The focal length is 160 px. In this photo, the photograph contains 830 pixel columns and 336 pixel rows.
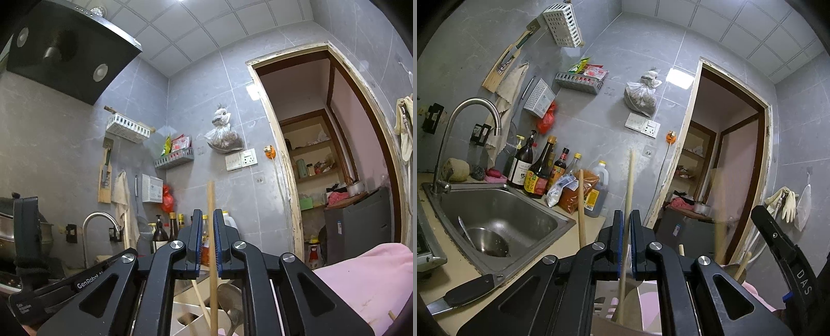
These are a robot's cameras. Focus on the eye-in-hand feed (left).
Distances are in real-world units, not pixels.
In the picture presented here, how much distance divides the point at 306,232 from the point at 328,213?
0.68m

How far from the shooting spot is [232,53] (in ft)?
3.37

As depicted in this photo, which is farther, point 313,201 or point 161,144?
point 313,201

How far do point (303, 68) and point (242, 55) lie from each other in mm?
880

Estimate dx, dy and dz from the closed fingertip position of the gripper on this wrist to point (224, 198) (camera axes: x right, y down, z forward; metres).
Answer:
(0.102, 0.103, 0.699)

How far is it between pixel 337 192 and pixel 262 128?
1316 millimetres

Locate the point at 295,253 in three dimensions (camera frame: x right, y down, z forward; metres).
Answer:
(0.424, 0.377, 0.583)

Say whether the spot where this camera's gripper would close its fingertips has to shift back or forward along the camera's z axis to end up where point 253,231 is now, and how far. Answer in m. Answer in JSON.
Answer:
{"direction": "forward", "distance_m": 0.583}

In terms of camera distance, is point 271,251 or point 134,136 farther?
point 134,136

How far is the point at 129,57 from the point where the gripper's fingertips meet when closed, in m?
0.67

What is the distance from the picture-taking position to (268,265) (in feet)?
0.21

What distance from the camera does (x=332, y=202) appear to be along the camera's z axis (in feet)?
4.09

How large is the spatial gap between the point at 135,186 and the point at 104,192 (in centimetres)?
20.8

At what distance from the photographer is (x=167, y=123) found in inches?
48.21

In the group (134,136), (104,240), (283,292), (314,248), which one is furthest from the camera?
(314,248)

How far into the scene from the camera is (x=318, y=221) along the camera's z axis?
150.3 centimetres

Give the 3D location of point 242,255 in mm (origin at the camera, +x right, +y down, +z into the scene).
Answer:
(19, 42, 72)

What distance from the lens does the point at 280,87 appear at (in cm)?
157.7

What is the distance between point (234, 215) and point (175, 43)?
140.0 cm

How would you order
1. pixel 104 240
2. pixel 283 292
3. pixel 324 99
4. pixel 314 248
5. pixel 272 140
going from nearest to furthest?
pixel 283 292 → pixel 104 240 → pixel 272 140 → pixel 314 248 → pixel 324 99

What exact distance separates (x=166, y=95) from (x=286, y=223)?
1.36m

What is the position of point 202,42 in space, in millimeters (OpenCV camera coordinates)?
(-18, -1122, 1026)

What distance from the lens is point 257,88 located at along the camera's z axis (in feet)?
2.83

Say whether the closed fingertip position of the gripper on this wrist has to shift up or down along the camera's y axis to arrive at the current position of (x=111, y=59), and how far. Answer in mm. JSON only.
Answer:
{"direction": "up", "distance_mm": 503}

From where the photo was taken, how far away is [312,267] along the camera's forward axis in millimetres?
1112

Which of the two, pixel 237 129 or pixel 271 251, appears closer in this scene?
pixel 271 251

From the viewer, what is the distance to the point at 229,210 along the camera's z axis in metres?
0.80
